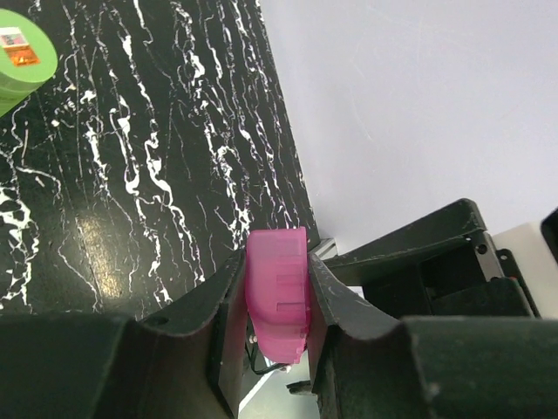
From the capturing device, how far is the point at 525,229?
0.609 feet

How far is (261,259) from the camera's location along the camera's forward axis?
4.87 inches

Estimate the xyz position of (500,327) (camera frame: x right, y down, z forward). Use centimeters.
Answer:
(2.2, 1.2, 3.4)

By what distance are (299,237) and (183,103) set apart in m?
0.44

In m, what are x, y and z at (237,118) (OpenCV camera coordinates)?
(-0.076, -0.168, 0.606)

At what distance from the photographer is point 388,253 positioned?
199mm

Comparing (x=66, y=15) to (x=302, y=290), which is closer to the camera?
(x=302, y=290)

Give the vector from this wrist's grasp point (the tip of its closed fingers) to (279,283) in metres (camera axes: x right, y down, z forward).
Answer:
(0.002, 0.005, -0.030)

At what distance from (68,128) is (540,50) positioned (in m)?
0.74

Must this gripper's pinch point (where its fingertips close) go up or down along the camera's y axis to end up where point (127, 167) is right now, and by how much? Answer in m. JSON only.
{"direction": "up", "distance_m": 0.074}

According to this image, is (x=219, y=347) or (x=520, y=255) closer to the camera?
(x=219, y=347)

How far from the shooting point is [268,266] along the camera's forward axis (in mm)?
122

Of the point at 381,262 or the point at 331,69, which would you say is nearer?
the point at 381,262

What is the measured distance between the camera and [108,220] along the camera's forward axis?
1.236 feet

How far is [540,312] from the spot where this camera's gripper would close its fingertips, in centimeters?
13.9

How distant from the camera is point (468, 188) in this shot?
689 mm

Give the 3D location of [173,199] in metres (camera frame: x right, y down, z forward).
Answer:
(-0.143, -0.018, 0.458)

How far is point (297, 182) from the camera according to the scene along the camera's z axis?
29.80 inches

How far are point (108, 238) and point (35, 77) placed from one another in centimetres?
18.5

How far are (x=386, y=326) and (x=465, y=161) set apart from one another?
28.09 inches

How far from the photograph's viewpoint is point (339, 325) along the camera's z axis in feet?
0.22

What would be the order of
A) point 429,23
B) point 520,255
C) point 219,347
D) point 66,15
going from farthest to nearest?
point 429,23 > point 66,15 > point 520,255 > point 219,347

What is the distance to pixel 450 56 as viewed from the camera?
0.65m

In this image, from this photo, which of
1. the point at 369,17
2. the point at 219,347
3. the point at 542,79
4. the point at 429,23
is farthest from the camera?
the point at 369,17

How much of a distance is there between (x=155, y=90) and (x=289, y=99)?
388 mm

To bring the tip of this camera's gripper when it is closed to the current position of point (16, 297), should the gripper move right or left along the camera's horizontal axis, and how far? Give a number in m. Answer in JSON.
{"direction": "left", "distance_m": 0.230}

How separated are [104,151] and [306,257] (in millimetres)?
345
